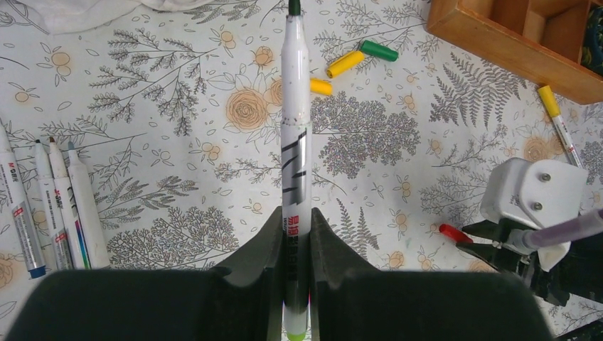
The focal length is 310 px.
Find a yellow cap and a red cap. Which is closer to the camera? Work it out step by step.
Yellow cap: at (545, 92), depth ~ 38.2 cm
Red cap: at (449, 231), depth ~ 34.1 cm
Comparison: 34.1 < 38.2
Closer: red cap
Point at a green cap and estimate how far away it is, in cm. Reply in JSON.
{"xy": [375, 50], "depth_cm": 32.0}
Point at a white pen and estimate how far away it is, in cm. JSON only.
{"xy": [59, 241], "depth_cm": 24.0}
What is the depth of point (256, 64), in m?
0.296
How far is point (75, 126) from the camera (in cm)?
25.3
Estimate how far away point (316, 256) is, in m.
0.087
